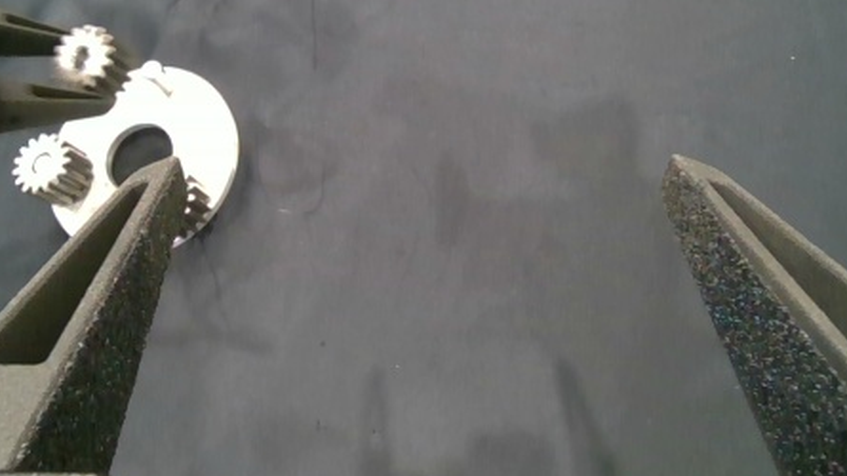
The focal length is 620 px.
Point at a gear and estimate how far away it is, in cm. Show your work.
Position in the image: (50, 172)
Endpoints: (40, 197), (67, 142)
Apparent span = sqrt((67 - 40)^2 + (197 - 142)^2) = 61 px
Actual span: about 4.0 cm
Depth = focal length * actual span / apparent span = 620 * 4.0 / 61 = 40.7 cm
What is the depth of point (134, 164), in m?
0.43
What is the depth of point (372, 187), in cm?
39.2
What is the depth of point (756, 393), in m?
0.09
